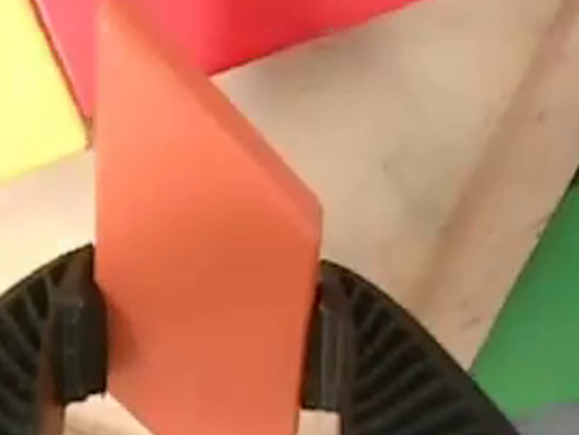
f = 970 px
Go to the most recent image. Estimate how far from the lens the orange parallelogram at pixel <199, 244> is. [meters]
0.109 m
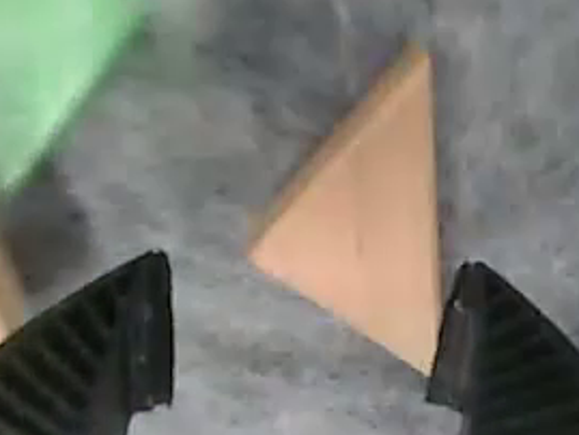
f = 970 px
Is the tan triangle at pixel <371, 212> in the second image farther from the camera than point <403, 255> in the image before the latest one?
no
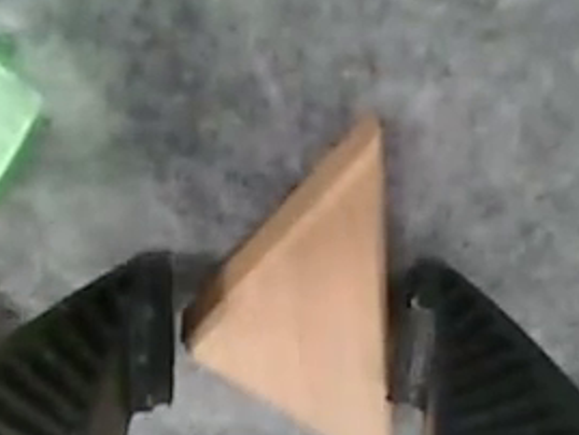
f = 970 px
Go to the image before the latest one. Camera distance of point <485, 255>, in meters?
0.138 m
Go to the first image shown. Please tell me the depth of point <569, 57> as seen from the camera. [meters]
0.139 m
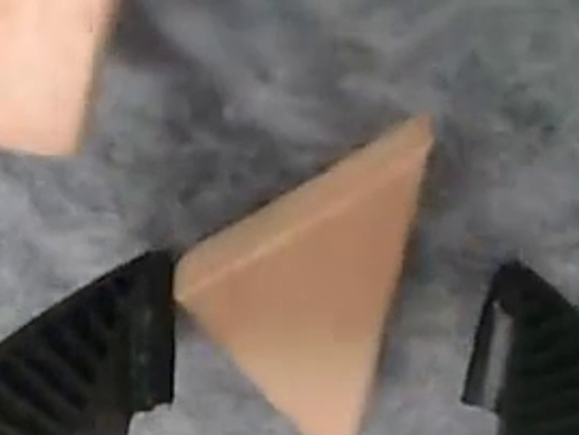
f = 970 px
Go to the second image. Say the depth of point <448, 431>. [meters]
0.154 m
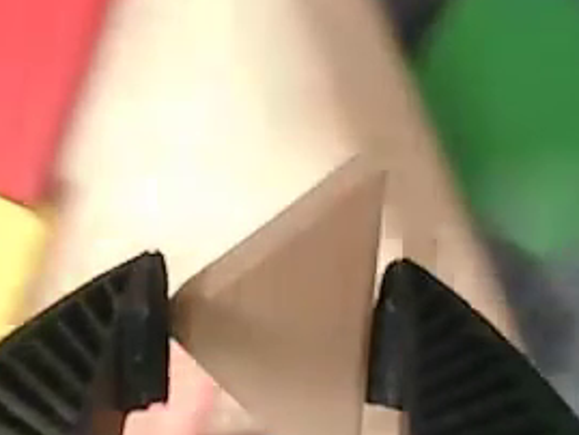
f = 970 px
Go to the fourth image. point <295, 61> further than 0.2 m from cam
no
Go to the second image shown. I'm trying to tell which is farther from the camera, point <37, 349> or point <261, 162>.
point <261, 162>
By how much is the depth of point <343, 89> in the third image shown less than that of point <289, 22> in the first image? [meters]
0.025 m
